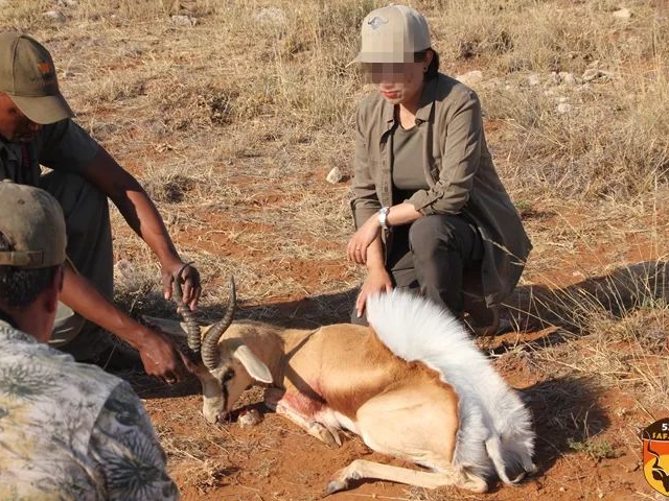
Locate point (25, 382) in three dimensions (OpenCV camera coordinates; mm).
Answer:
(-617, 264, 1929)

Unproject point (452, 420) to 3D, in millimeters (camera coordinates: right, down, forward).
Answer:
(476, 688, 3918)

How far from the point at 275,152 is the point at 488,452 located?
463 centimetres

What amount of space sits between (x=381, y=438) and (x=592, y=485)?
90cm

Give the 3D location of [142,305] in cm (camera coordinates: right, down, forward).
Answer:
(-112, 32, 565)

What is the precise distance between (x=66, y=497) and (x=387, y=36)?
290 cm

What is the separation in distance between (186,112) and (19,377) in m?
7.07

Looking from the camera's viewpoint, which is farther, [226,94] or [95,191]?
[226,94]

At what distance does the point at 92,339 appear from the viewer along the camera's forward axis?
489 centimetres

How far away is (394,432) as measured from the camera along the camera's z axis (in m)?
4.12

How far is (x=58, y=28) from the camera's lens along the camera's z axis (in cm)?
1184

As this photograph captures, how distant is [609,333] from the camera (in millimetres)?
4787

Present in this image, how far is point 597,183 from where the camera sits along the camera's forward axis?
22.1ft

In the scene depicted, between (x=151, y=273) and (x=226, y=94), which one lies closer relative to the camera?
(x=151, y=273)

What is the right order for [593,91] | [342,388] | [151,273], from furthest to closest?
[593,91]
[151,273]
[342,388]

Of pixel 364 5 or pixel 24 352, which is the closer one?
pixel 24 352

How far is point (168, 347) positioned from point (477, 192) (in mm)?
1733

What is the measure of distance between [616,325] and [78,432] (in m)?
3.43

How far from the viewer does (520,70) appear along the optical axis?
9.33 meters

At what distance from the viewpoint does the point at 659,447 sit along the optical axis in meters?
3.91

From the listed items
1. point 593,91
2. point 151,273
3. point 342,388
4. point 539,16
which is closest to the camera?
point 342,388

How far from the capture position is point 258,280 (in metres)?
5.99

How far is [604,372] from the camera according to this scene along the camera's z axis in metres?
4.50
